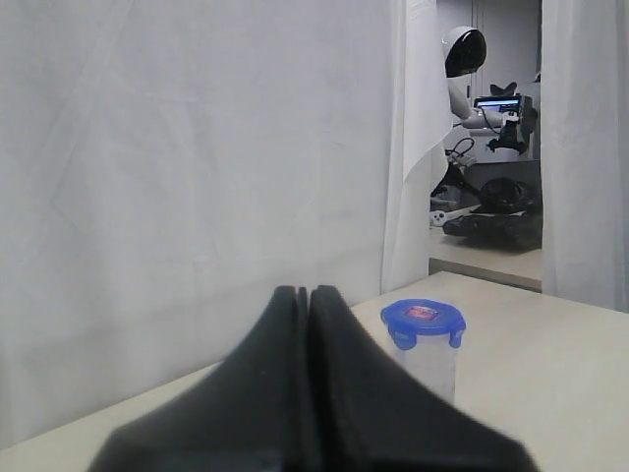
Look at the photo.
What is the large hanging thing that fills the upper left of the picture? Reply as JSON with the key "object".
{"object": "white curtain"}

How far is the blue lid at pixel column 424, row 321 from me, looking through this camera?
20.5 inches

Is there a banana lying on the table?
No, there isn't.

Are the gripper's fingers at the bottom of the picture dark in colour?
Yes, the gripper's fingers are dark.

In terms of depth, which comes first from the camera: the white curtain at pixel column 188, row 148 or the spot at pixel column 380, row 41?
the white curtain at pixel column 188, row 148

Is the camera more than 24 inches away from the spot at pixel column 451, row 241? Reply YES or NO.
YES

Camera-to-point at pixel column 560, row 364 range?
29.2 inches

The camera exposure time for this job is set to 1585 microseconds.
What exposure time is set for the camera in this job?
1585 microseconds

